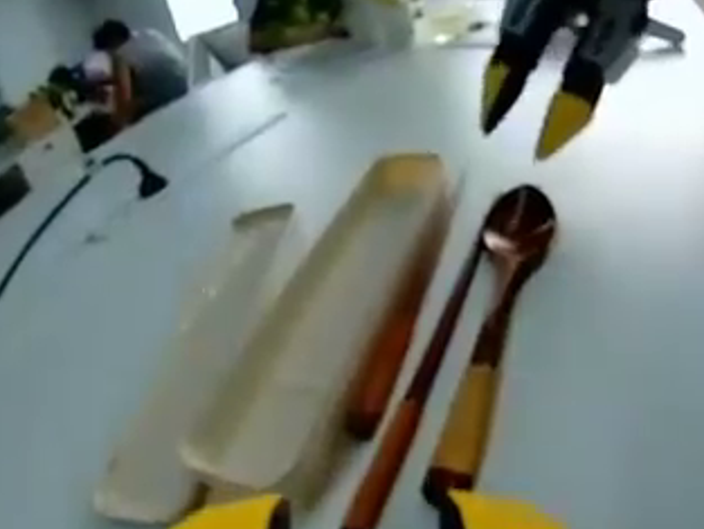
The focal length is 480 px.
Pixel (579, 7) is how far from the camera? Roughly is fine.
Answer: 0.25 m.
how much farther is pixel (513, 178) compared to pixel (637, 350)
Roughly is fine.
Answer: 0.14 m.
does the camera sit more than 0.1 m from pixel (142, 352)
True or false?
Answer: True.
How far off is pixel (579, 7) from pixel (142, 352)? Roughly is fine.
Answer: 0.34 m.
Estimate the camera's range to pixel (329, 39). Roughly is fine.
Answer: 1.15 m.
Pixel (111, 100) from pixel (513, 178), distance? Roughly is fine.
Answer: 2.86 m.
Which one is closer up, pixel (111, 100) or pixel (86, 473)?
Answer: Pixel (86, 473).
